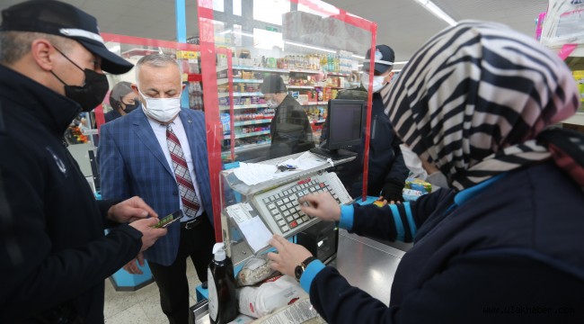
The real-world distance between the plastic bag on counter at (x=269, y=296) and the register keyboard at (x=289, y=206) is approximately 1 foot.
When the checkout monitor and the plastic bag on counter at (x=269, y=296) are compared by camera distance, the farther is the checkout monitor.
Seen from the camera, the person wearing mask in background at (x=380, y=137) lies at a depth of 7 feet.
